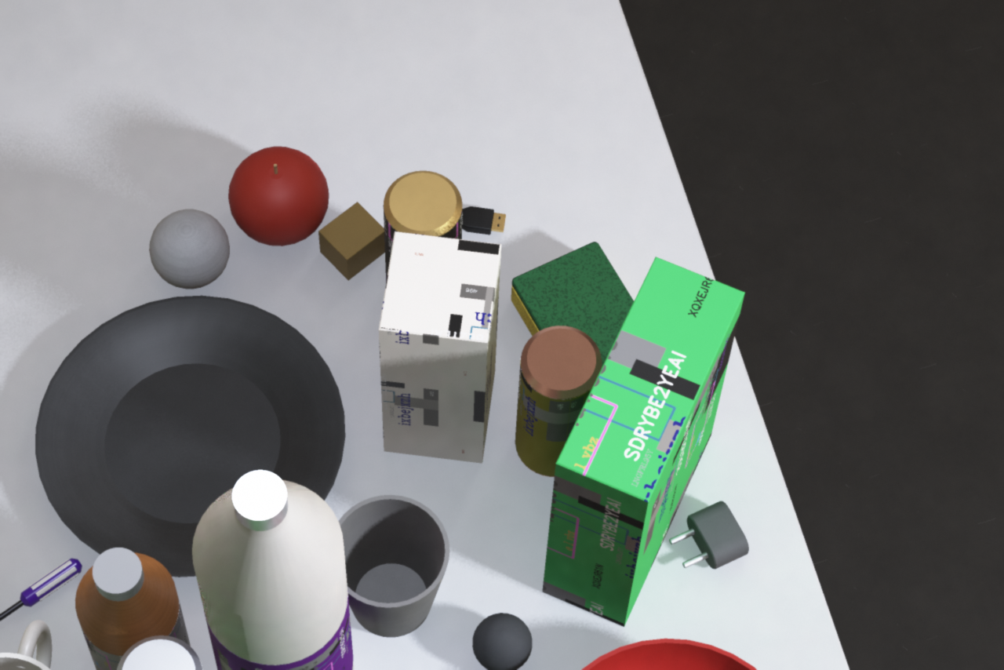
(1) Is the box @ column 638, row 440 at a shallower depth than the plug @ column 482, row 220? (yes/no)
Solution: Yes
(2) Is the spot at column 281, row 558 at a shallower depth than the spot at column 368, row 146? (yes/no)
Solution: Yes
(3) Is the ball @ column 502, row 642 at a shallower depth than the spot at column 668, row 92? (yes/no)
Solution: Yes
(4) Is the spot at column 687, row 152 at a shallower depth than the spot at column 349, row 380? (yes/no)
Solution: No
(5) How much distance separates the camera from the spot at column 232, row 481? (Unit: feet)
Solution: 5.7 ft
